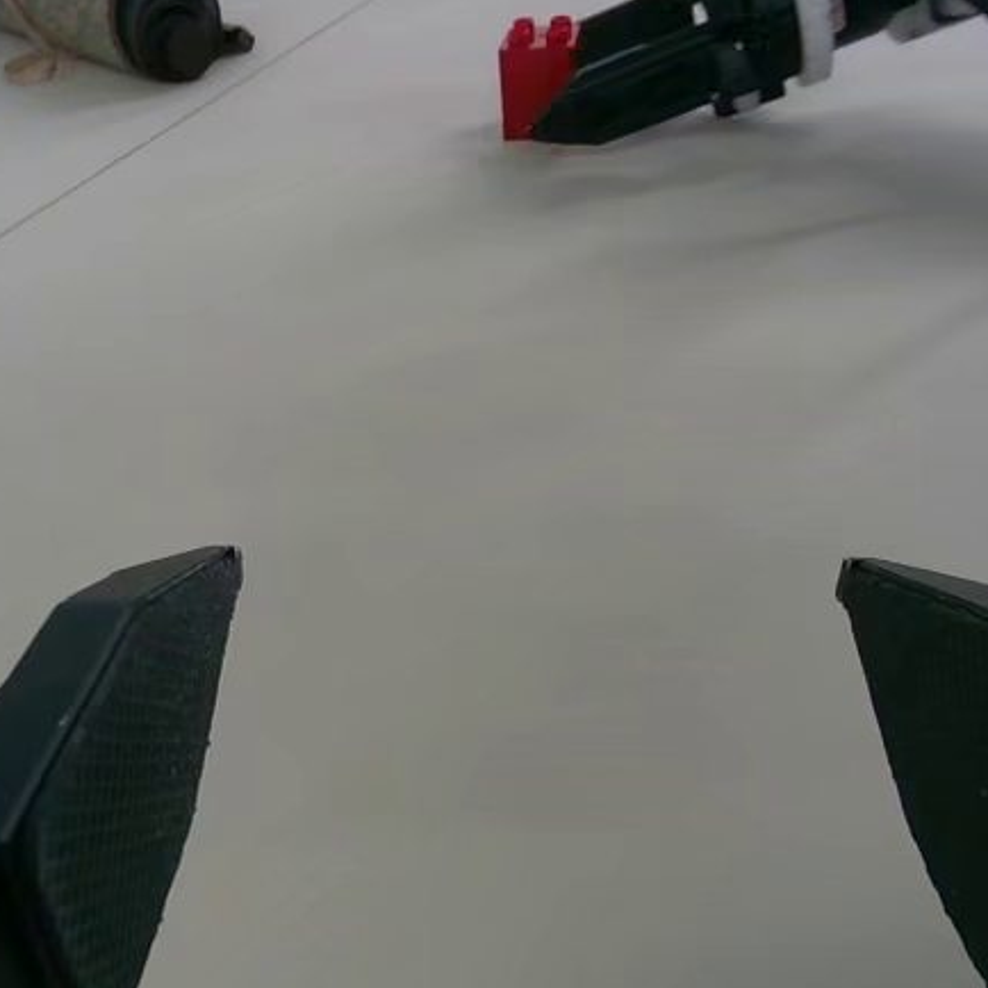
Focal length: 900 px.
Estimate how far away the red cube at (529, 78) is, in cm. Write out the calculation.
Real size ≈ 3.0 cm
Opposite edges: (499, 78), (570, 78)
Size in the image = 570 - 499 = 71 px
Distance from the camera = focal length × real size / size in the image = 900 × 3.0 / 71 = 38.0 cm
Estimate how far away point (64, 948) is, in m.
0.06
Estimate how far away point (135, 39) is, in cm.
48.2
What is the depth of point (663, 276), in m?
0.29
